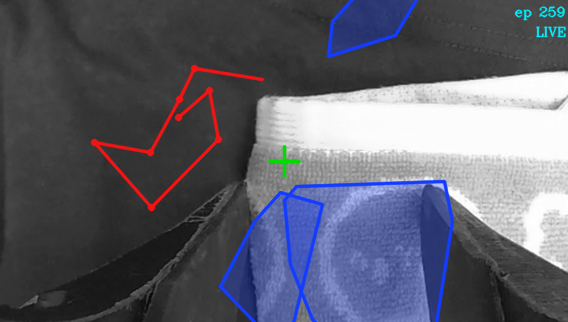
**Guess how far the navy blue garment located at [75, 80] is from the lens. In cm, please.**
14.5

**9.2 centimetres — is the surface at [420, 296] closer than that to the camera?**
No

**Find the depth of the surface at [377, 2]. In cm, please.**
15.6

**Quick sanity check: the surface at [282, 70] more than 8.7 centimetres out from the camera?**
Yes

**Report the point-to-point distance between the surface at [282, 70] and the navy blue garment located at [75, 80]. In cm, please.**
5.5

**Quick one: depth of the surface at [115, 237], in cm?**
14.1

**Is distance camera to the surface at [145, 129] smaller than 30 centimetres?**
Yes

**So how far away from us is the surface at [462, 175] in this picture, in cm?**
14.7

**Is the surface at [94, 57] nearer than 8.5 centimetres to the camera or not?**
No

